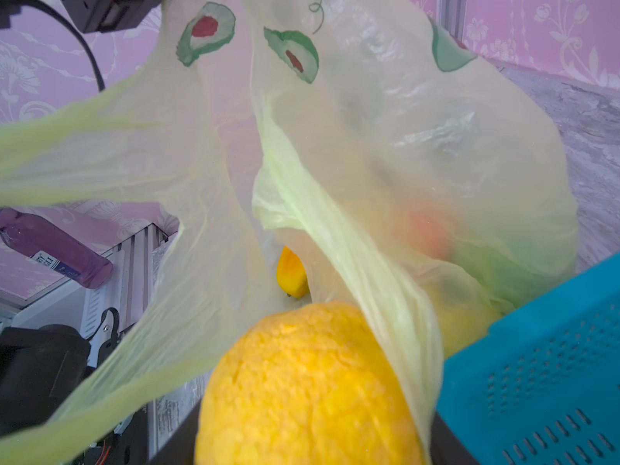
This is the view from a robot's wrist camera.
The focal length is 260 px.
Question: Not the pixel distance, the real one: how far is the point at (246, 389) from the point at (536, 68), in centimetres? Number only.
Answer: 64.3

Question: checking depth order, the point at (398, 357) or the point at (536, 68) nearer the camera?
Answer: point at (398, 357)

Question: Estimate the distance from the camera to the point at (77, 73). Report lengths in centimetres. Number only.
Answer: 36.0

Question: does the point at (28, 55) exceed 70 centimetres in distance from the camera
Answer: no

Question: Need the farther of the point at (40, 351) and the point at (246, 389) from the camera.
Answer: point at (40, 351)

Question: Find the depth of the point at (63, 365). Report lengths in centimetres. Number only.
Answer: 23.6

Question: Work out how far the point at (398, 357) is from the point at (63, 365). Report lengths in centimetres. Number only.
Answer: 30.6

Question: Find the distance between the point at (77, 73) and the point at (28, 55). Report lengths in centimetres. Number only.
Answer: 4.8

